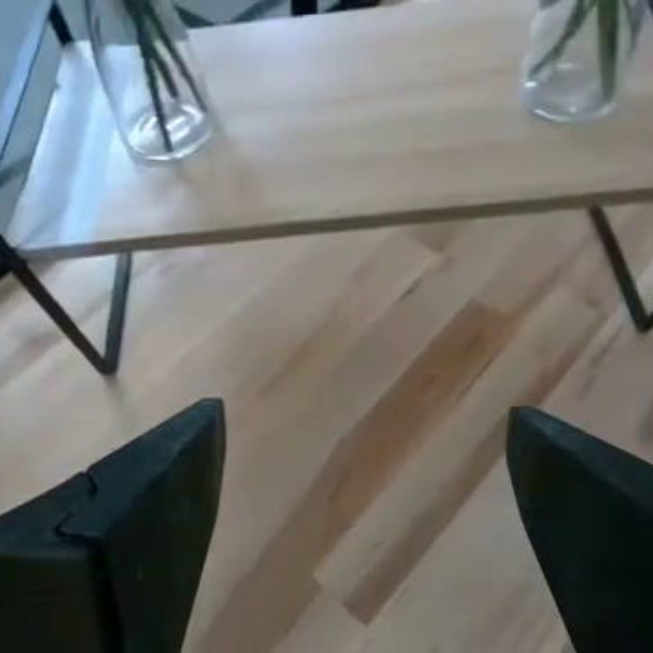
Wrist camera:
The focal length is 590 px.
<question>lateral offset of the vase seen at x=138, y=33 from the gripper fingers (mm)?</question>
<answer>104 mm left</answer>
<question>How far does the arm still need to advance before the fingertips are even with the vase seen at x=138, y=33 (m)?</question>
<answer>0.233 m</answer>
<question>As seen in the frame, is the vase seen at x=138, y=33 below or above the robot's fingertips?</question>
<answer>above</answer>
